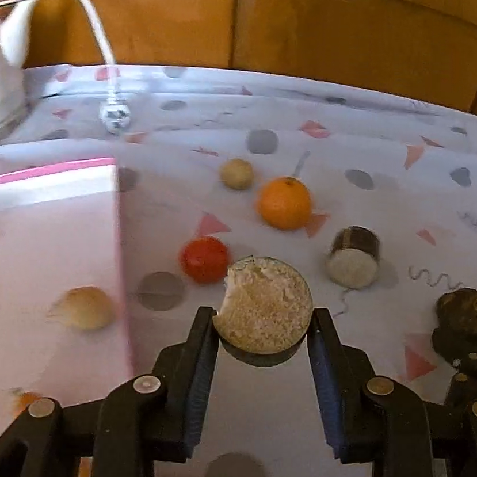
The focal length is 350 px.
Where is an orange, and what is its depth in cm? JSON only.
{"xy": [285, 200], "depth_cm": 25.2}
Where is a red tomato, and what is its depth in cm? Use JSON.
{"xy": [205, 260], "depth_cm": 20.8}
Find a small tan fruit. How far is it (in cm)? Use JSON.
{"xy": [236, 172], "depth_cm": 28.3}
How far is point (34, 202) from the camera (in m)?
0.244
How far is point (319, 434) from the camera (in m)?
0.154
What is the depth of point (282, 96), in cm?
44.0
